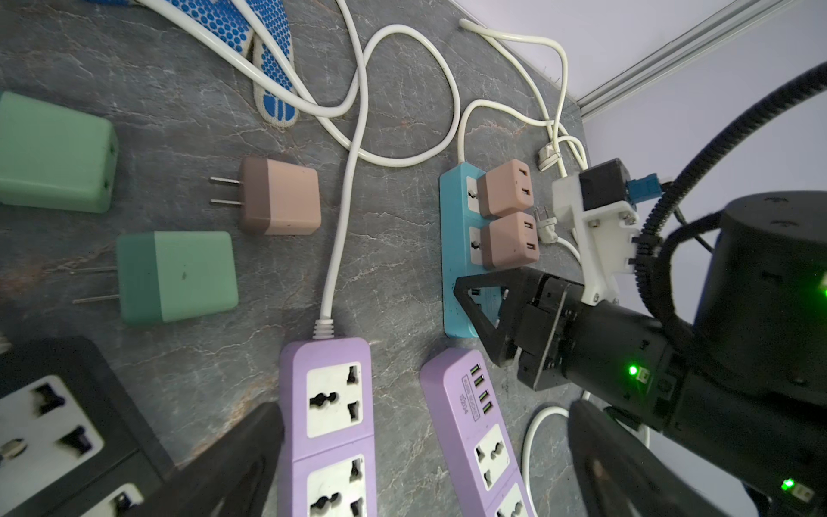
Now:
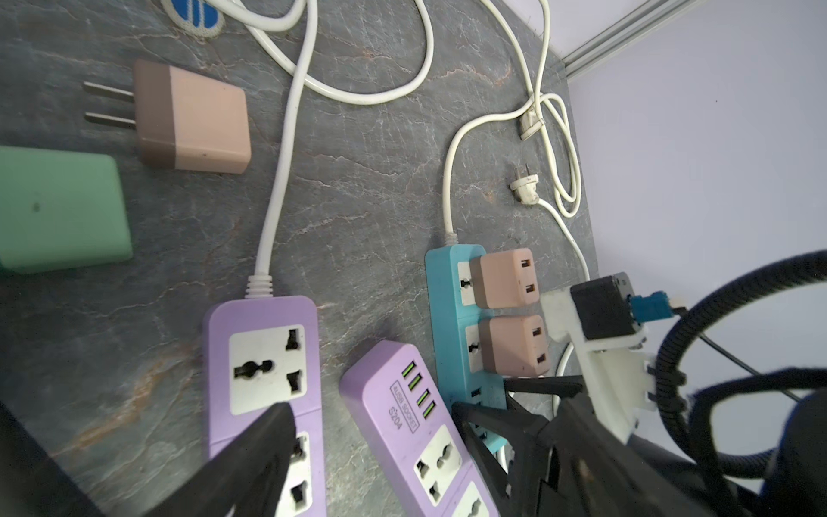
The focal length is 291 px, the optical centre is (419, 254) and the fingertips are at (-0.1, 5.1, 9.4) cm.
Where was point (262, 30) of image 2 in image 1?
[327, 117]
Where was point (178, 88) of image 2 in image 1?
[273, 176]
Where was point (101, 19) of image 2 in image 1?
[216, 123]
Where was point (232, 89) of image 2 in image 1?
[308, 171]
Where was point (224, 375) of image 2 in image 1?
[302, 404]
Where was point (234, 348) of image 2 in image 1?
[310, 382]
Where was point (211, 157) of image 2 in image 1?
[293, 226]
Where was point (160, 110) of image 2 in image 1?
[260, 194]
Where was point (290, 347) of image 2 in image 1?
[350, 381]
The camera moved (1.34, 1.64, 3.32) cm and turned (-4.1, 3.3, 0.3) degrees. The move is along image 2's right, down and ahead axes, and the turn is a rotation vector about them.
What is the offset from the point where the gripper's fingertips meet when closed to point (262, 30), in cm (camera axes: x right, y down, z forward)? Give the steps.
Same point in image 1: (327, 117)
Lens distortion: small
Corrected for the turn = (327, 117) rotated by (4.1, -3.3, -0.3) degrees = (303, 88)
Parallax in y = 88 - 30 = 58 px
Pixels from centre = 88 - 254 = -166 px
Depth = (focal length * move down - pixels from centre * move ahead) / parallax = (291 * 1.64 - (-166) * 3.32) / 58 = (477.24 - (-551.12)) / 58 = 1028.36 / 58 = 17.7 cm
Right of the camera ≈ -9.5 cm
Down from the camera ≈ -12.7 cm
Offset = (right, down, depth) - fingertips = (-9.5, -12.7, 17.7) - (-0.1, 5.1, 9.4) = (-9.4, -17.8, 8.3) cm
Is that point where the fingertips would close? no
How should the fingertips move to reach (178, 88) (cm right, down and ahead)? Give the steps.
Same point in image 1: (273, 176)
Lens distortion: small
Corrected for the turn = (273, 176) rotated by (4.1, -3.3, -0.3) degrees = (247, 151)
Parallax in x = 247 - 178 = 69 px
Pixels from centre = 247 - 419 = -172 px
Depth = (focal length * move right - pixels from centre * move ahead) / parallax = (291 * 1.34 - (-172) * 3.32) / 69 = (389.94 - (-571.04)) / 69 = 960.98 / 69 = 13.9 cm
Right of the camera ≈ -11.5 cm
Down from the camera ≈ -7.4 cm
Offset = (right, down, depth) - fingertips = (-11.5, -7.4, 13.9) - (-0.1, 5.1, 9.4) = (-11.4, -12.5, 4.5) cm
Is that point where the fingertips would close? no
